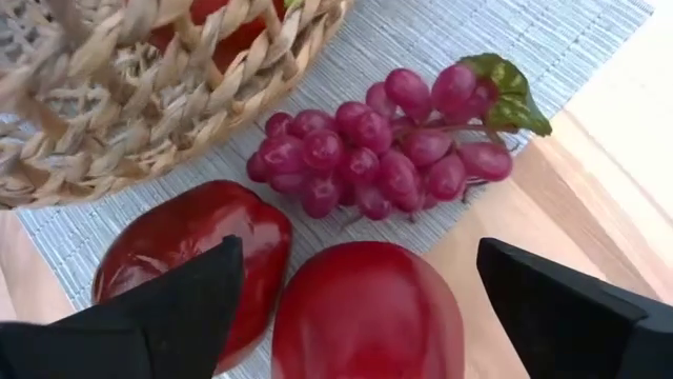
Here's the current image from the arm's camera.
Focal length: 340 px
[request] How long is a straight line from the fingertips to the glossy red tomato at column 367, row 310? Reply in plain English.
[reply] From the fingertips, the distance to the glossy red tomato at column 367, row 310 comes to 22mm.
